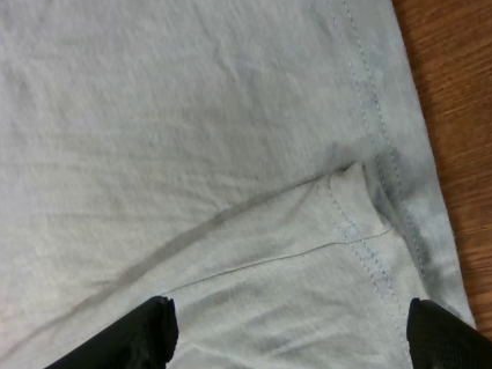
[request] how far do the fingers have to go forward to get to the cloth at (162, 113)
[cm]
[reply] around 9.9cm
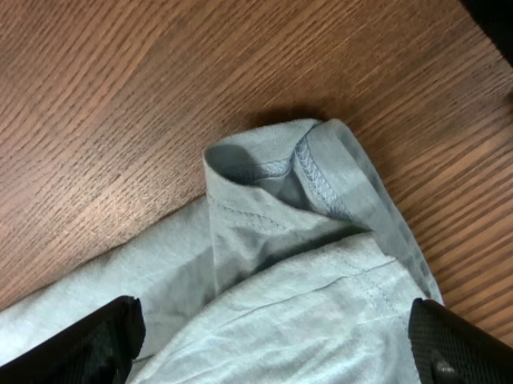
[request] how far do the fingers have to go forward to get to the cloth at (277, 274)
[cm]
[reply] around 6.4cm
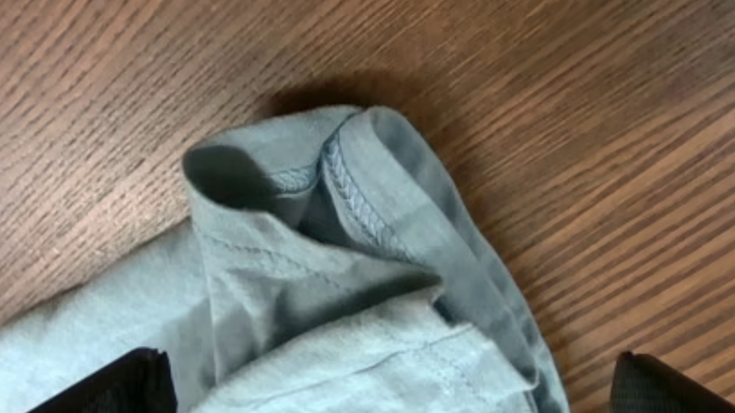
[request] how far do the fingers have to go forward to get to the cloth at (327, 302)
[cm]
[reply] around 6.8cm
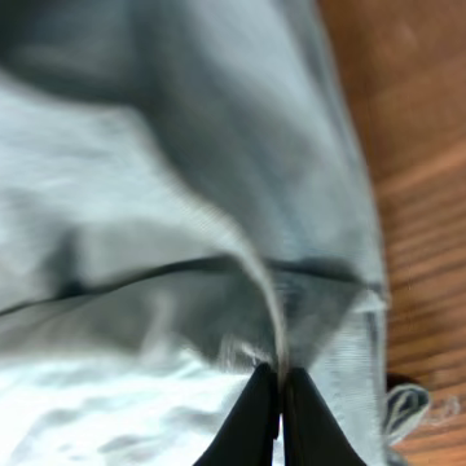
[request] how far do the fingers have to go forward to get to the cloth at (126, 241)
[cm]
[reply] around 3.8cm
